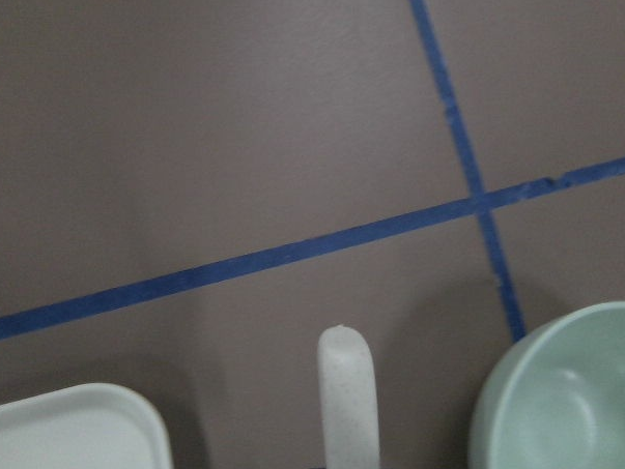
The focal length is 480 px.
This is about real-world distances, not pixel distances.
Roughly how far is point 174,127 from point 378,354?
14.8 centimetres

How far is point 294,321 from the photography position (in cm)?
22.7

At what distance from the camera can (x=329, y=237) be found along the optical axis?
0.782ft

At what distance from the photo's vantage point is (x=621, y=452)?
240mm

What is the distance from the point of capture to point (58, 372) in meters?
0.209

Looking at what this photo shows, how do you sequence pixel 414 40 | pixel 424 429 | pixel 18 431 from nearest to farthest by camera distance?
pixel 18 431, pixel 424 429, pixel 414 40

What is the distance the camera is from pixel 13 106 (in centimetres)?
22.3

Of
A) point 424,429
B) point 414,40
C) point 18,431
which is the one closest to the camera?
point 18,431

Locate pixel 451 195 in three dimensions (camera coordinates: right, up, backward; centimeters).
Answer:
(7.3, 2.1, -25.1)

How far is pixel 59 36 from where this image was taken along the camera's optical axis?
23.3 cm

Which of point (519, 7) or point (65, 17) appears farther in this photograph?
point (519, 7)

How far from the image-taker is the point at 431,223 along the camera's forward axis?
0.247m

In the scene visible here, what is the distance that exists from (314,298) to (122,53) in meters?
0.152

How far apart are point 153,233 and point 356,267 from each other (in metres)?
0.096

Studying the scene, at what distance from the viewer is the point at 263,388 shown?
8.62 inches

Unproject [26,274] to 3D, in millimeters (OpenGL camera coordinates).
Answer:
(-126, -18, -213)

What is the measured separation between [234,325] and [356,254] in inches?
2.63

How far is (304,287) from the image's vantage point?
0.754 feet

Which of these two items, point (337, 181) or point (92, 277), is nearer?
point (92, 277)

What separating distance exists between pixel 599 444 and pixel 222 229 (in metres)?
0.219

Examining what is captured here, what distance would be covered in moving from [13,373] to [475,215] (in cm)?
22.8

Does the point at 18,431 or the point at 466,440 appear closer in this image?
the point at 18,431

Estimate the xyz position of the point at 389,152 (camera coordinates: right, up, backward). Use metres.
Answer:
(0.040, 0.042, -0.250)
